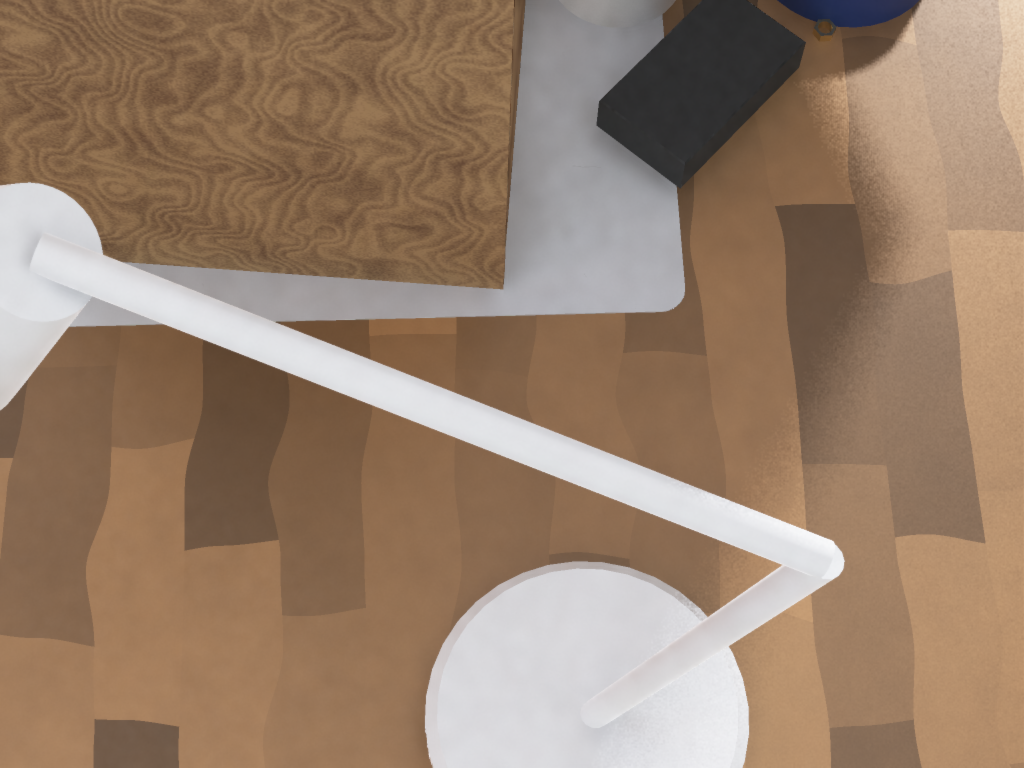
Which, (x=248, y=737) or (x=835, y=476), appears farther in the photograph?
(x=835, y=476)

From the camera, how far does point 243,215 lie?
863 millimetres

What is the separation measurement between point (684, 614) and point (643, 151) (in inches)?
9.04

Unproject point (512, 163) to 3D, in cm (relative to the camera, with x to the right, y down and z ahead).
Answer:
(0.0, -10.4, 93.7)

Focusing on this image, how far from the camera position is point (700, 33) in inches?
37.11

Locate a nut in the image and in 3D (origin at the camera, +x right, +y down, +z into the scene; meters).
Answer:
(827,25), at (0.154, -0.175, 0.972)

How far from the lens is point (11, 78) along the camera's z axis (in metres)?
0.78

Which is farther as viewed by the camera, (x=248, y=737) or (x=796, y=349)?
(x=796, y=349)

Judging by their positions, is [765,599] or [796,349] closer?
[765,599]

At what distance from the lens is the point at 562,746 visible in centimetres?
80.5

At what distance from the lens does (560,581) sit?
32.83 inches

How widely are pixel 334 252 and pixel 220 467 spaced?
0.356 ft

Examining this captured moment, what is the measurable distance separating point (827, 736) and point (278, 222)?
321mm

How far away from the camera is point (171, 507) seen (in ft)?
2.83

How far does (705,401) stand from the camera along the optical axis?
88.9 cm

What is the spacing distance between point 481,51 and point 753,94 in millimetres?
230

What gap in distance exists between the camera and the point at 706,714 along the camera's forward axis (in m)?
0.81

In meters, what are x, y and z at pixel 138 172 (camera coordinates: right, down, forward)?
(-0.157, -0.089, 0.836)
